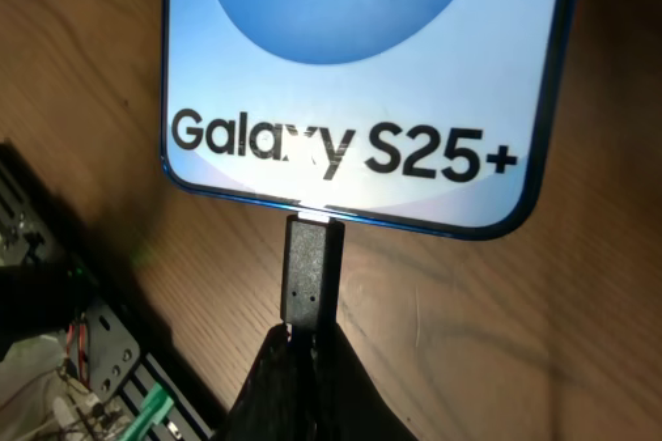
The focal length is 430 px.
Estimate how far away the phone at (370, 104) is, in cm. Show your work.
Real size ≈ 7.9 cm
Endpoints: (162, 104), (554, 104)
Size in the image = 554 − 162 = 392 px
Distance = focal length × real size ÷ size in the image = 430 × 7.9 ÷ 392 = 8.7 cm
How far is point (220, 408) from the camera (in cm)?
34.5
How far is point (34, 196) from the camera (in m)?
0.435
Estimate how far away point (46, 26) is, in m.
0.450
